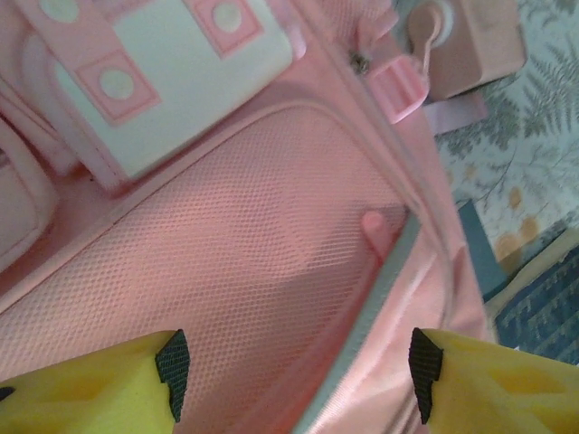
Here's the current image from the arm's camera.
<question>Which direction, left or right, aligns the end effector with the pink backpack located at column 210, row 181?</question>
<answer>Left!</answer>
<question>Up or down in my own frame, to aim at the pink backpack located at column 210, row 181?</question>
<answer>The gripper should go up.</answer>
